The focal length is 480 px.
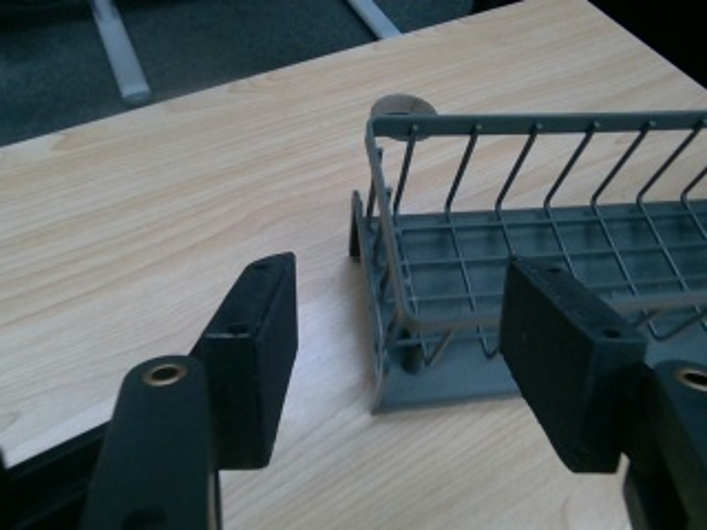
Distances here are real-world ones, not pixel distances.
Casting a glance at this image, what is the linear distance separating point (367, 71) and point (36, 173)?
23.8 centimetres

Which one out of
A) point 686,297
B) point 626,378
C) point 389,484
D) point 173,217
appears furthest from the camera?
point 173,217

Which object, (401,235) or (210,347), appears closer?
(210,347)

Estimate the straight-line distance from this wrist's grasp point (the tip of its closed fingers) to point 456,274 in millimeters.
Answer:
137

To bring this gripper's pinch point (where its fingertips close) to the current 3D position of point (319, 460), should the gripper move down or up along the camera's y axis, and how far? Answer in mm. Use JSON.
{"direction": "down", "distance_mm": 82}

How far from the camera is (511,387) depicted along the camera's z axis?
23.1 cm

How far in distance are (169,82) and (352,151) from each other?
3.837 ft

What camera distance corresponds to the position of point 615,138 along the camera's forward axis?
1.153 feet

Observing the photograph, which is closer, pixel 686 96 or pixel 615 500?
pixel 615 500

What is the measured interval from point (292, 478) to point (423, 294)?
104mm

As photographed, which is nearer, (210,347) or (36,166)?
(210,347)

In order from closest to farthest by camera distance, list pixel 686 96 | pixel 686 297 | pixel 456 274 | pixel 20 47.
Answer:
pixel 686 297
pixel 456 274
pixel 686 96
pixel 20 47

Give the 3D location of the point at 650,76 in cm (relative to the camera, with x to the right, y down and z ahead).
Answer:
(24.7, -15.7, 39.5)

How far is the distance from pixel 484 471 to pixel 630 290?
0.12 meters

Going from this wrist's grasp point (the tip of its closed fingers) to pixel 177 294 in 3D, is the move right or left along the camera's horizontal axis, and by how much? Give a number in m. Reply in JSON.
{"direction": "left", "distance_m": 0.104}

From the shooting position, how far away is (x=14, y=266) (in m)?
0.26

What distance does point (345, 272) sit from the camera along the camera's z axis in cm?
27.3

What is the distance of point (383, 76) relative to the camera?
36.7 centimetres

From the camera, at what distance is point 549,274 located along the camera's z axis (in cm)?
9.0

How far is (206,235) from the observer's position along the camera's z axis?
28.0 centimetres

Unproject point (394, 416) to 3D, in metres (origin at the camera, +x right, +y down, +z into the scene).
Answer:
(0.020, 0.074, 0.233)

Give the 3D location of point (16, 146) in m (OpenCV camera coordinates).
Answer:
(-0.214, -0.075, 0.303)

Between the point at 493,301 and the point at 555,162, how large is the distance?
147 mm

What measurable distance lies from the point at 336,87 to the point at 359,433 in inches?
9.81

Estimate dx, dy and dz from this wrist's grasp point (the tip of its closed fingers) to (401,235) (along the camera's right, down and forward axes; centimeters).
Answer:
(1.5, -2.3, 13.5)

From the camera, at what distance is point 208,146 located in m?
0.32

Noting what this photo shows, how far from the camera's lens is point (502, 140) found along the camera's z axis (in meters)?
0.34
